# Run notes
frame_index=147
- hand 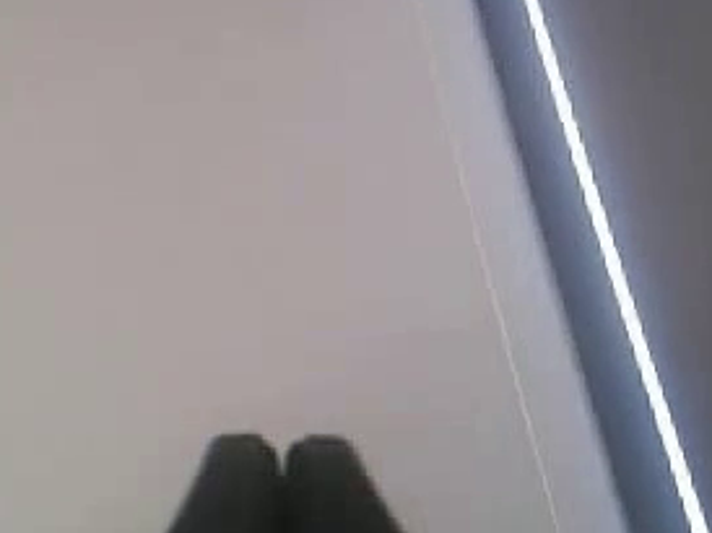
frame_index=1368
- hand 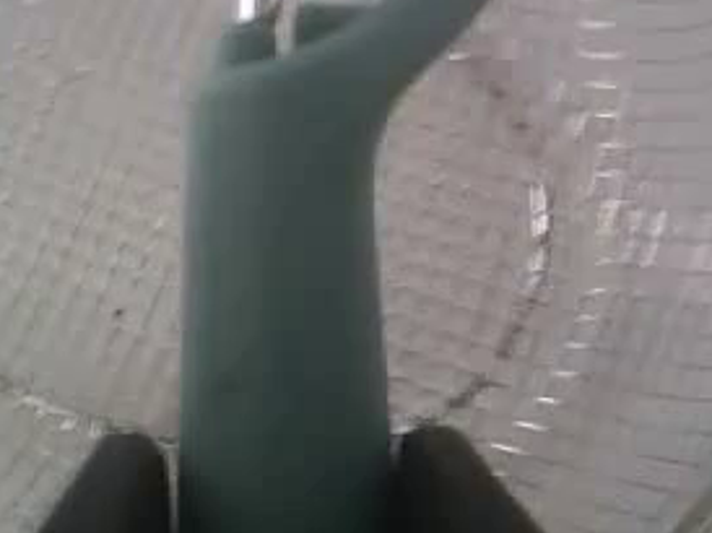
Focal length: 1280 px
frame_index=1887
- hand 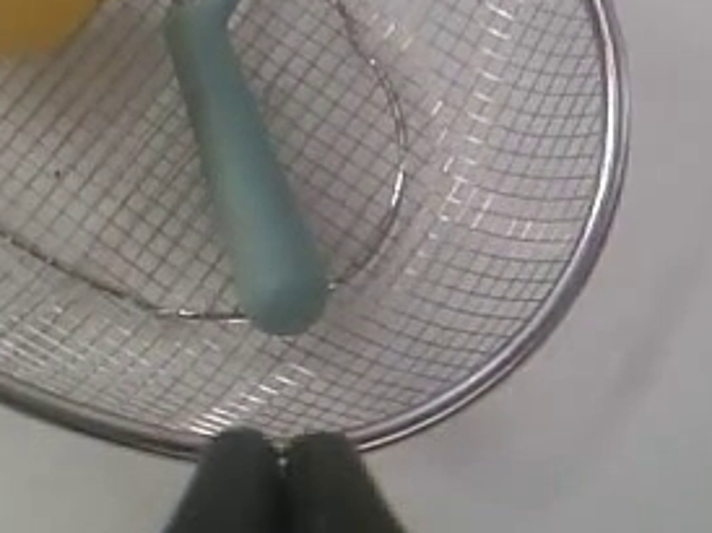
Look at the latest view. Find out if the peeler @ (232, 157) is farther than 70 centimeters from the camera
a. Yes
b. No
b
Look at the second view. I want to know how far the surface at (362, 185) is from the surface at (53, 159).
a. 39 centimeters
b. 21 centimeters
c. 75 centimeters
b
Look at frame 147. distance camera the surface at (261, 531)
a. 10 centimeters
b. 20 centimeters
a
